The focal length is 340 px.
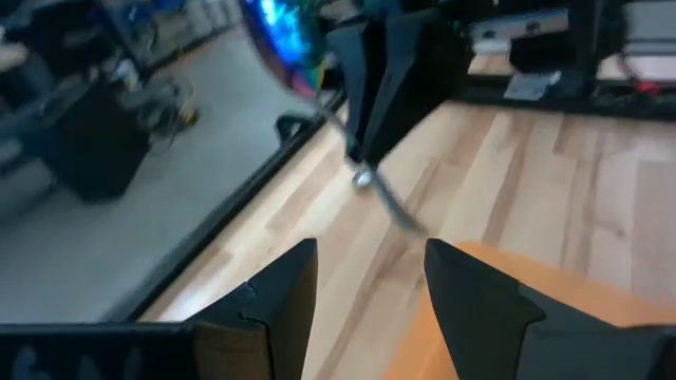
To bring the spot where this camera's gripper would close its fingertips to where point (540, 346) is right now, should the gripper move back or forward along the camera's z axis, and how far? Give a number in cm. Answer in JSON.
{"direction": "back", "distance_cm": 5.5}

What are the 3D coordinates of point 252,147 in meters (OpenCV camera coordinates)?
(-0.612, -0.320, 2.379)

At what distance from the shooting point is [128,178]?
94.94 inches

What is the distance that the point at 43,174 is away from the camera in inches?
106.98

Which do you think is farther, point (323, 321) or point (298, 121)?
point (298, 121)

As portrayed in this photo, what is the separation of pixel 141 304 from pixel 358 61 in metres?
0.391

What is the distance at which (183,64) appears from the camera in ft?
13.057

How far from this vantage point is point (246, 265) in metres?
0.429

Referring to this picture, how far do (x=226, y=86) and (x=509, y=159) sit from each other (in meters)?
3.289

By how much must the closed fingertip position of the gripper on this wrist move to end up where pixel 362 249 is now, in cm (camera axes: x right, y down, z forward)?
(1.6, 4.8, 29.5)

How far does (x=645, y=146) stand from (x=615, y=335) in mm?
513

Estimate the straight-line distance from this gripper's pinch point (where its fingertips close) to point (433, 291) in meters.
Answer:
0.022

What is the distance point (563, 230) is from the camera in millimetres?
359

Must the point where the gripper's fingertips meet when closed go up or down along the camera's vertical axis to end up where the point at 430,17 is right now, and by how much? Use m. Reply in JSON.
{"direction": "up", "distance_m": 0.105}

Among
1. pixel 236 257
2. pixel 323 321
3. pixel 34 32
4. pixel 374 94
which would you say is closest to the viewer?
pixel 374 94

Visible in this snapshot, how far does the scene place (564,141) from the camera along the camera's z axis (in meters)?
0.454

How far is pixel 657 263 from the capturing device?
1.026 ft

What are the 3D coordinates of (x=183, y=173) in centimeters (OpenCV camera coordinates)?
(-108.7, -13.5, 234.7)

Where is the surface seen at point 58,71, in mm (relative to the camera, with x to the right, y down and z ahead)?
(-2253, -974, 2699)

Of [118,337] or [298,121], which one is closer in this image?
[118,337]

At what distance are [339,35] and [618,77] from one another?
506 millimetres

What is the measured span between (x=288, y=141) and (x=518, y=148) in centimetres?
35.1

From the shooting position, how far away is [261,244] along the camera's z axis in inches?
17.67

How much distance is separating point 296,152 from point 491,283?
52.2 cm

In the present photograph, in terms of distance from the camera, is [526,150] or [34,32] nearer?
[526,150]

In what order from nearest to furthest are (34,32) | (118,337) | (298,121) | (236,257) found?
1. (118,337)
2. (236,257)
3. (298,121)
4. (34,32)

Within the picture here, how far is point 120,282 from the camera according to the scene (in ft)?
5.675
